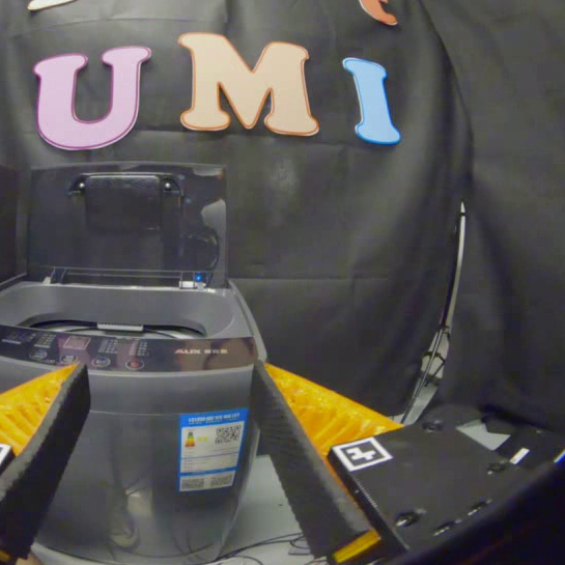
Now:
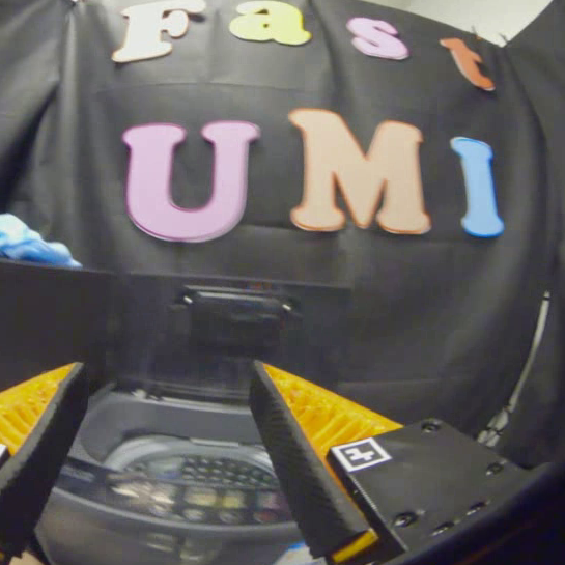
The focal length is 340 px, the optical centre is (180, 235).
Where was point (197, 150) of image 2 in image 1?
[97, 73]
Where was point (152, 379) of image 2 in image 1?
[59, 265]
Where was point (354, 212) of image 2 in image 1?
[239, 114]
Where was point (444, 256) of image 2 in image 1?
[337, 157]
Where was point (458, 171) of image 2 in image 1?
[350, 86]
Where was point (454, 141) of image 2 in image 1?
[346, 61]
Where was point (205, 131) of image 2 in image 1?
[104, 56]
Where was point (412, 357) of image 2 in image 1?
[316, 252]
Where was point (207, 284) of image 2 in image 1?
[99, 170]
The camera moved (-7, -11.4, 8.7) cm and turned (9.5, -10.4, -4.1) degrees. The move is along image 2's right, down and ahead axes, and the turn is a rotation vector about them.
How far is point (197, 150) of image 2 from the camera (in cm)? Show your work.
In image 1: (97, 73)
Lens distortion: too large to triangulate
Estimated depth: about 70.3 cm
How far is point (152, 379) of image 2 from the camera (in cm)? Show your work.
In image 1: (59, 265)
Lens distortion: too large to triangulate
Estimated depth: about 46.3 cm
